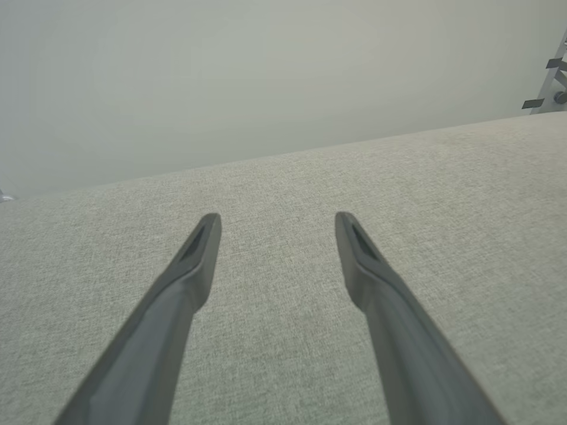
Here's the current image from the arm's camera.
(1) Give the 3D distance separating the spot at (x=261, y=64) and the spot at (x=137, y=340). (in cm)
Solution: 50.3
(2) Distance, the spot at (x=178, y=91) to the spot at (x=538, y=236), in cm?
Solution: 49.4
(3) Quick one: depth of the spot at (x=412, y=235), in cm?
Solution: 20.8
